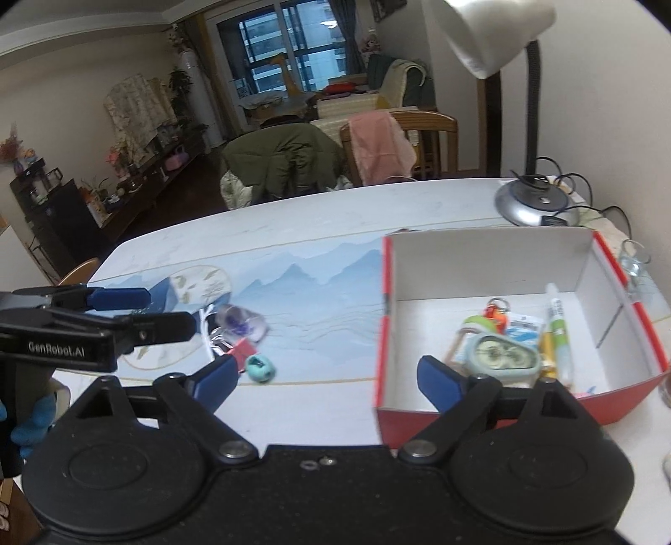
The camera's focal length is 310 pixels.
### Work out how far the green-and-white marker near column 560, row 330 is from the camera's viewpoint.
Around 267mm.

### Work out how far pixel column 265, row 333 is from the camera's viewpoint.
Around 429mm.

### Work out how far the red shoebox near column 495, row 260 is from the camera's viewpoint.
Around 346mm.

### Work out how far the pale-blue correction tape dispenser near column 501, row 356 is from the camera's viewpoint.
Around 266mm.

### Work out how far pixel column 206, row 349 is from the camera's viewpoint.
Around 431mm.

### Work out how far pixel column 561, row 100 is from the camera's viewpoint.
Around 528mm.

